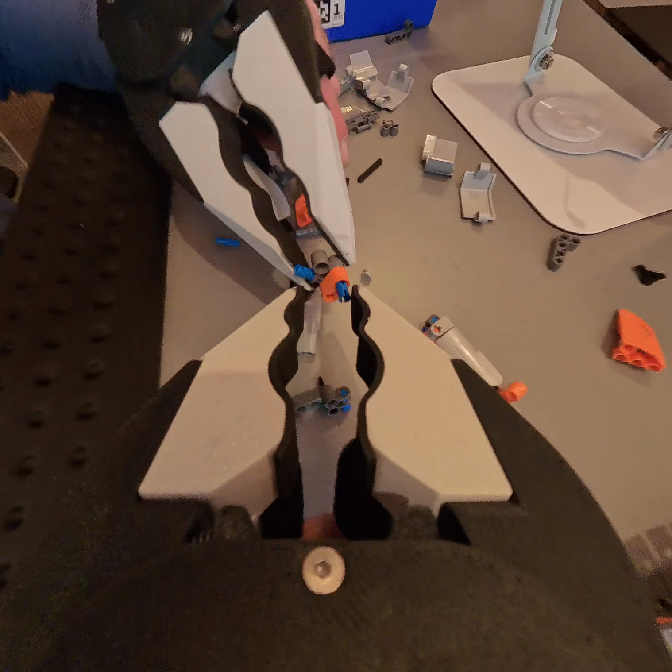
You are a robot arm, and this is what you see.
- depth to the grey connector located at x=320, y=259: 0.152 metres.
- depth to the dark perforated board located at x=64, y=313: 0.200 metres.
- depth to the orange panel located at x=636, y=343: 0.212 metres.
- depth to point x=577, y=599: 0.052 metres.
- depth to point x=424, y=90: 0.345 metres.
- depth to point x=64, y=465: 0.165 metres.
